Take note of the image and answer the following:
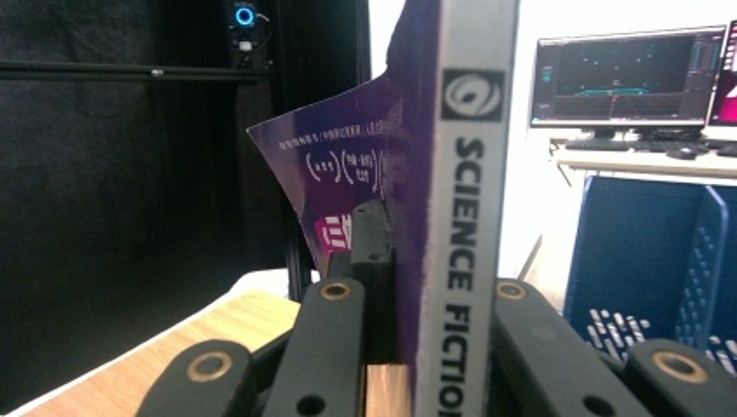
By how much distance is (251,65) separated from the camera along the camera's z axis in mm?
1440

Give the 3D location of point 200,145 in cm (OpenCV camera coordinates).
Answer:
(-60.7, -22.9, 137.1)

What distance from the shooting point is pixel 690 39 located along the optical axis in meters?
1.353

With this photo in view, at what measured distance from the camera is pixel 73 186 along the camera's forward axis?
106.3 centimetres

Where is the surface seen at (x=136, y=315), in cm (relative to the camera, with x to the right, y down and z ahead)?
(-77.8, 36.2, 126.3)

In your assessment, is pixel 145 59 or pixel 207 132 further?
pixel 207 132

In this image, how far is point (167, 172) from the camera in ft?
4.186

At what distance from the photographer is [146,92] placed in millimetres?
1175

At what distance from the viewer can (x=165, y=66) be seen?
1.149m

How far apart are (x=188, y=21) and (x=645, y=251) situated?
55.86 inches

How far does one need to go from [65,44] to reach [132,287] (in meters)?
0.738

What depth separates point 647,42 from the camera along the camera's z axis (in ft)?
4.603

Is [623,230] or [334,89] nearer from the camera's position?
[623,230]

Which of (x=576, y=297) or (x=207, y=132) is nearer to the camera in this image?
(x=576, y=297)

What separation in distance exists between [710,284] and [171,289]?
1463 millimetres

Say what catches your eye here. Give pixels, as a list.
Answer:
- purple cover [348,183]

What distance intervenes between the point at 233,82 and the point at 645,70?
1.574 m

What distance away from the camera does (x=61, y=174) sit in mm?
1036
